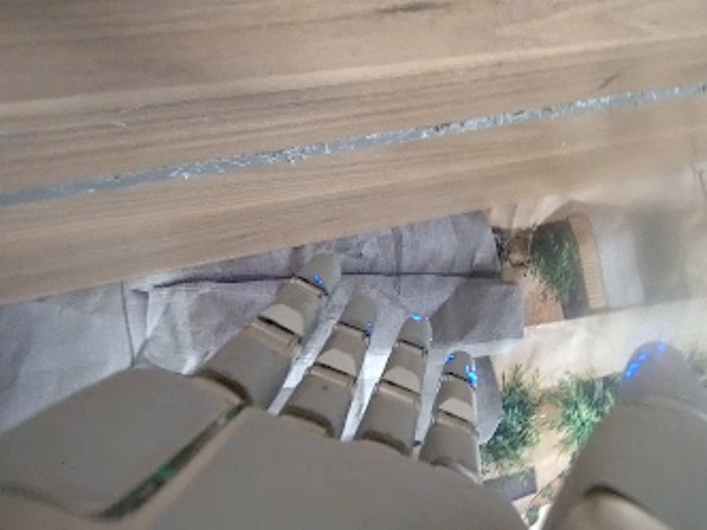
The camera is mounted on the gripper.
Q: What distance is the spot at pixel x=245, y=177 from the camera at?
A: about 33.7 centimeters
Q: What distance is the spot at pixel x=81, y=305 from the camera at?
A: about 53.5 centimeters
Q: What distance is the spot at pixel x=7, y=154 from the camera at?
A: about 25.0 centimeters
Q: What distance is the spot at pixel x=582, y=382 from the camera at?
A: about 56.1 centimeters
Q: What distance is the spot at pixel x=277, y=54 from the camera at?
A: about 21.5 centimeters
